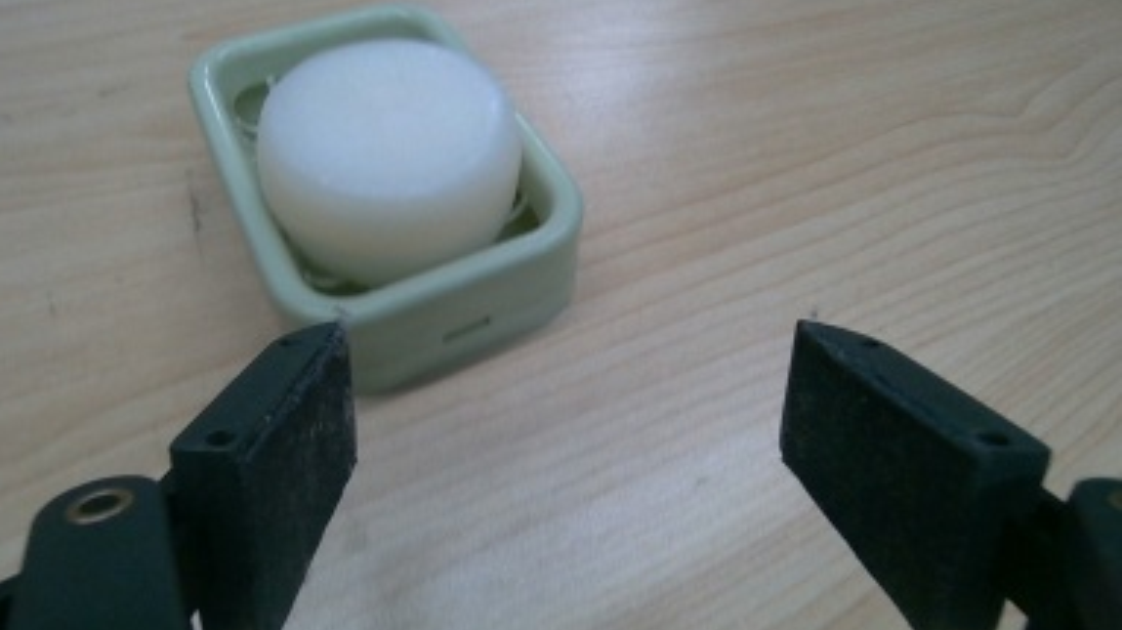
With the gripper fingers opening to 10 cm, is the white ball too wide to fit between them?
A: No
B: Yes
A
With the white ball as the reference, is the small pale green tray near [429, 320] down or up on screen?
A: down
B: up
A
